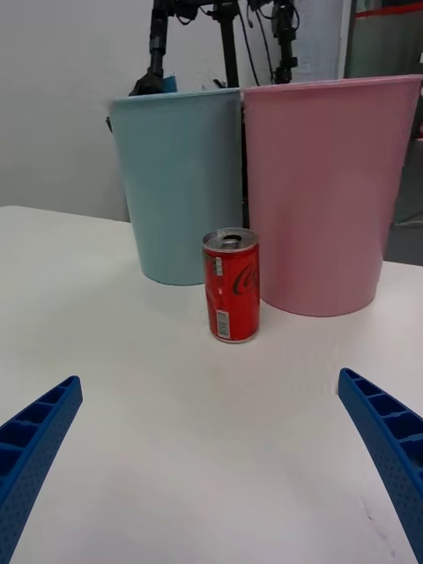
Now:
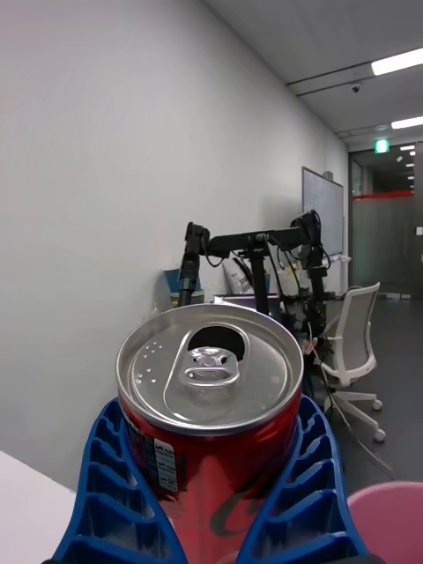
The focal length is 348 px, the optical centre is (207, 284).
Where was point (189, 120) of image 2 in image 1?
out of view
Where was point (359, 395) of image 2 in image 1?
hidden
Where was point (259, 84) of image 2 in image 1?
out of view
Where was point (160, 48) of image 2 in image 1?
out of view
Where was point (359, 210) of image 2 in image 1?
[362, 32]
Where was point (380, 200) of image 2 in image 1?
[387, 17]
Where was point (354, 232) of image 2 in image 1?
[352, 62]
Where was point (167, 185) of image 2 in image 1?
out of view
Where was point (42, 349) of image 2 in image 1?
[28, 156]
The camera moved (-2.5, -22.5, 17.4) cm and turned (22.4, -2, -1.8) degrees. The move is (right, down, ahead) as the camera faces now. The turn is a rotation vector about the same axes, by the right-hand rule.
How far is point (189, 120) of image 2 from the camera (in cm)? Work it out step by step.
Same point in image 1: out of view, so can't triangulate
Depth ~ 216.5 cm
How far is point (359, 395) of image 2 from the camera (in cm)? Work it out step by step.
Same point in image 1: hidden, so can't triangulate
Depth ~ 245.5 cm
